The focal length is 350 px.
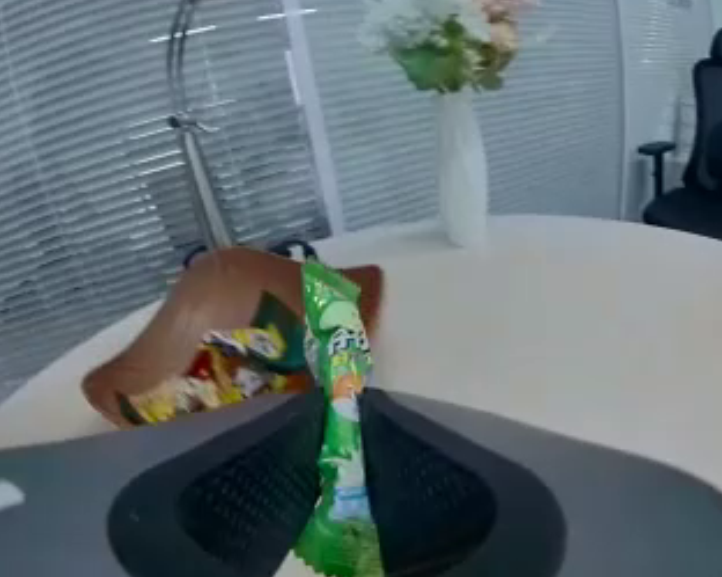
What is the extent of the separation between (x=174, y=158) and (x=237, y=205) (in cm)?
15.2

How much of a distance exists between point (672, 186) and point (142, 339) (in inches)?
72.02

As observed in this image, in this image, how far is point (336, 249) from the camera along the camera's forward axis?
55.5cm

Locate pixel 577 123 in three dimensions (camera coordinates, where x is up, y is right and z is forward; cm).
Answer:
(47.4, 66.4, 88.3)

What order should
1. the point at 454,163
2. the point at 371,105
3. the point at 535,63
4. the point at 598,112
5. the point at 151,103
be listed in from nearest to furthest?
the point at 454,163 < the point at 151,103 < the point at 371,105 < the point at 535,63 < the point at 598,112

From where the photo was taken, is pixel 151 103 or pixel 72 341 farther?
pixel 72 341

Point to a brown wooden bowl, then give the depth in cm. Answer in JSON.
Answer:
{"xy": [177, 311], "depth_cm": 34.0}

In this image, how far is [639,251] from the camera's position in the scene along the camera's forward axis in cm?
37.1

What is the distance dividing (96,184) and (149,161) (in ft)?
0.38

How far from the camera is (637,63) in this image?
89.1 cm

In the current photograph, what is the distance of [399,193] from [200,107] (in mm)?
456

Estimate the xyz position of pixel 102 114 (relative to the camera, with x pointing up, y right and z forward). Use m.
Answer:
(0.297, -0.474, 0.496)

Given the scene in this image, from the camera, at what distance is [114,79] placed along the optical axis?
47.6cm

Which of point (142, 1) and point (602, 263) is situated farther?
point (142, 1)

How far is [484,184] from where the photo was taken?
17.21 inches

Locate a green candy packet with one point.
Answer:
[332, 408]

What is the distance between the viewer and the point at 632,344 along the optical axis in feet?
0.87

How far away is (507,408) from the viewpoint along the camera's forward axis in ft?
0.82

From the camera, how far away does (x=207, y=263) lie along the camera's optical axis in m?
0.36
